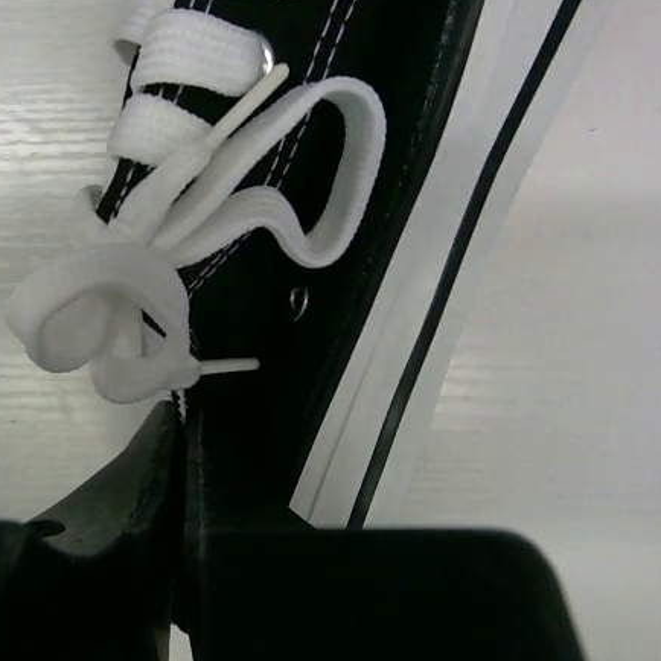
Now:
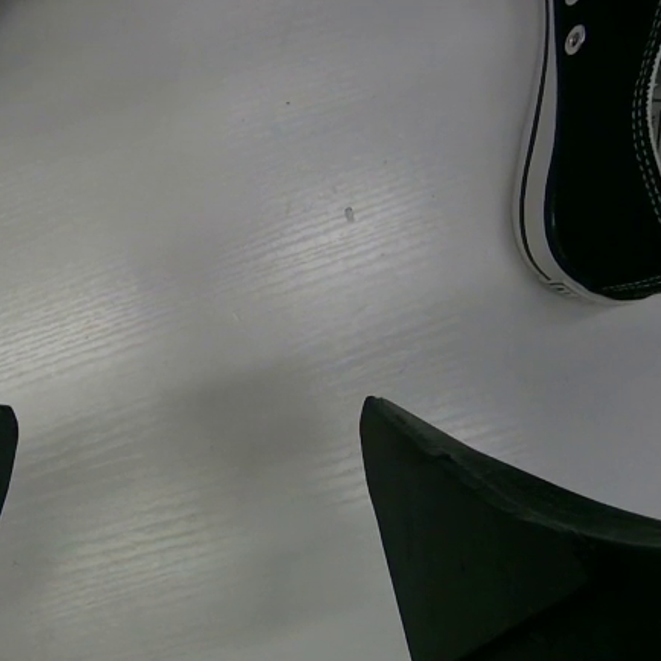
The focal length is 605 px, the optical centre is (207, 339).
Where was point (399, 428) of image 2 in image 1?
on the gripper
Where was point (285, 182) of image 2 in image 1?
out of view
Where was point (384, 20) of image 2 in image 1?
out of view
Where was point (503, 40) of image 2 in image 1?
out of view
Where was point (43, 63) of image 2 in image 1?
out of view
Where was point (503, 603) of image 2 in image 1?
on the gripper
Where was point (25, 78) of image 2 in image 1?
out of view
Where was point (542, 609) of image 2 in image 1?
on the gripper
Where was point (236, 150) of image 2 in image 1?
out of view
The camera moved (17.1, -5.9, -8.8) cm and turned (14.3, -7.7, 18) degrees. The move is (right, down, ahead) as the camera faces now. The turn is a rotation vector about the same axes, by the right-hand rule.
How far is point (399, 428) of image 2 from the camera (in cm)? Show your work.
Same point in image 1: it moves with the camera, so can't triangulate
Depth ≈ 12.0 cm
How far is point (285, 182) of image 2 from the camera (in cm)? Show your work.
Same point in image 1: out of view, so can't triangulate
Depth ≈ 24.5 cm
